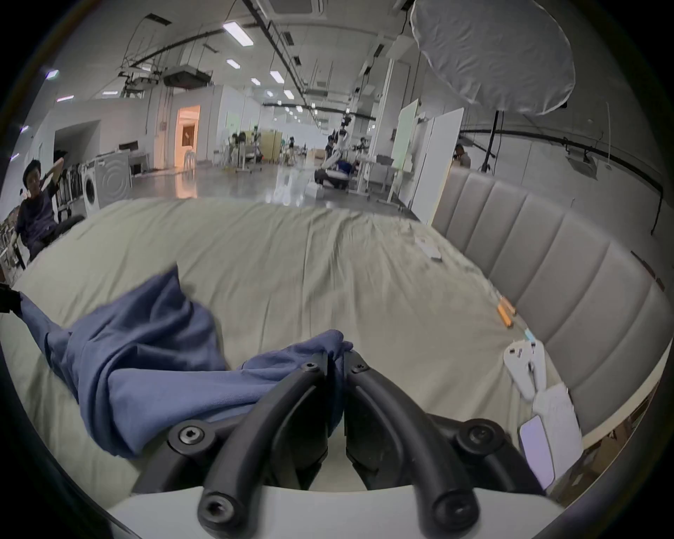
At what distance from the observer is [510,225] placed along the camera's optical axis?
18.30 inches

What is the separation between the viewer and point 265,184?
137.82 inches

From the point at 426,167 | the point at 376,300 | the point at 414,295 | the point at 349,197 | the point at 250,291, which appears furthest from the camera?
the point at 349,197

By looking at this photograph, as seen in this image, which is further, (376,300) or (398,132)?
(398,132)

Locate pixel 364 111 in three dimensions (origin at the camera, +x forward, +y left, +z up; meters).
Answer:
(5.378, -0.916, 5.422)

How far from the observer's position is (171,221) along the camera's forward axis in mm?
527

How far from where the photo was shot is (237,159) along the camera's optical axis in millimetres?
4894

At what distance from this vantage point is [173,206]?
2.113 ft

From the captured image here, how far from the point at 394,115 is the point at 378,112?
18.40 inches

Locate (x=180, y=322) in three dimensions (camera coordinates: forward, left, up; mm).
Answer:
(230, 233, -78)

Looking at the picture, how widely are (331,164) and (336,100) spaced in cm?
415.2

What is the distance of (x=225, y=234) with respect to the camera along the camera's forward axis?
0.51m

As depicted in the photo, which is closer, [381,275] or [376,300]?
[376,300]

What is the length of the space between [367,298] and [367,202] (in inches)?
126.98

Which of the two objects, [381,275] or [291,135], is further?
[291,135]

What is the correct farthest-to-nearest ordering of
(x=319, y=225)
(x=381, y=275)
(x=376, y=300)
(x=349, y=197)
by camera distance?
1. (x=349, y=197)
2. (x=319, y=225)
3. (x=381, y=275)
4. (x=376, y=300)

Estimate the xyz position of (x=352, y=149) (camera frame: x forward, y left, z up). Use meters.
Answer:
(3.485, -0.308, 2.391)

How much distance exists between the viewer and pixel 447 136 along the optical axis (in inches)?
78.37

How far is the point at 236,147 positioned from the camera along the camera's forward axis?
15.720 ft

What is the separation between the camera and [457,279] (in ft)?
1.72

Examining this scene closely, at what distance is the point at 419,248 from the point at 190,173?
598.4 centimetres

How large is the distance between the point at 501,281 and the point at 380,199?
11.371ft

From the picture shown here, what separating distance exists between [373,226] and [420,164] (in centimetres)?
296.3
